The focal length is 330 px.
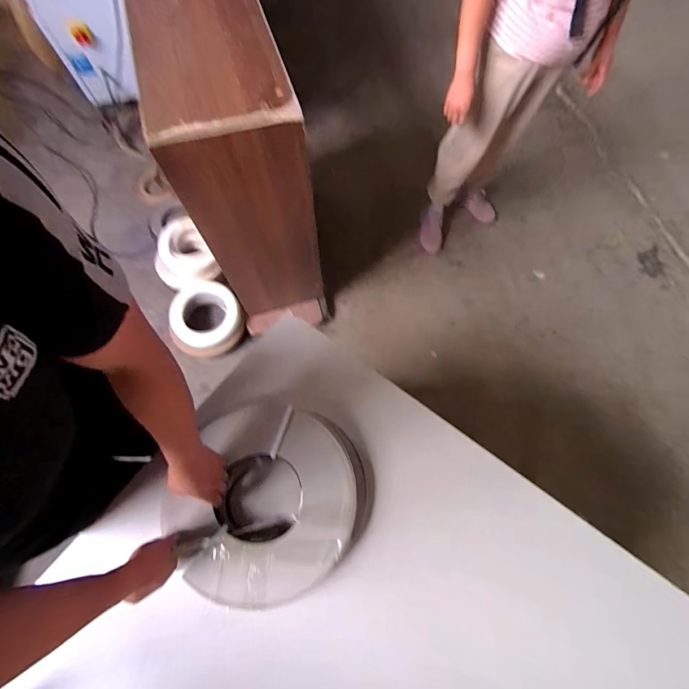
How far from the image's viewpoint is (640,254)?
181.8 cm

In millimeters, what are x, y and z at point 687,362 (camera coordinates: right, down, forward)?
(1684, 94, 1572)

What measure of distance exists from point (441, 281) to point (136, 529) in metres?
1.565

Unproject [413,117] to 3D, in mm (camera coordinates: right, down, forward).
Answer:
(395, -1304, 1930)

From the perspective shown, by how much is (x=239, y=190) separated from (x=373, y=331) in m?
0.882

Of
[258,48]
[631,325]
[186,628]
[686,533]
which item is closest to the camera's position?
[186,628]

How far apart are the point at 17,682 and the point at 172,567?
444 millimetres

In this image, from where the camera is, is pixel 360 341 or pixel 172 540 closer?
pixel 172 540

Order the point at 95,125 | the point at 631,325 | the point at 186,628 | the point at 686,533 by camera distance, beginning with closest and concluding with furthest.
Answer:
the point at 186,628, the point at 686,533, the point at 631,325, the point at 95,125

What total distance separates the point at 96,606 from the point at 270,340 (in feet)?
1.984

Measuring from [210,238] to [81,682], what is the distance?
113.8 centimetres

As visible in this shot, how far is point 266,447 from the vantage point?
29.53 inches

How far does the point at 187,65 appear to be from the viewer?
100.9 cm

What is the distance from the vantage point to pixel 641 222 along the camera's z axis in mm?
1894

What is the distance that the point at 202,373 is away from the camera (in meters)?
1.523

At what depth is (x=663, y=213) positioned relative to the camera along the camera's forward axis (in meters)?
1.900

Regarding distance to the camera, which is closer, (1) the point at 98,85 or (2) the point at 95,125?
(1) the point at 98,85

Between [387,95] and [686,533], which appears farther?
[387,95]

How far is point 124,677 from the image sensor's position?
0.708 metres

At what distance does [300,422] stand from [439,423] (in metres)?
0.347

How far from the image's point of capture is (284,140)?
0.823 metres

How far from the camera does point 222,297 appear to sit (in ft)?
4.995

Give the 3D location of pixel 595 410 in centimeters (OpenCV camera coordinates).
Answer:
(115.6, 30.7, 147.8)
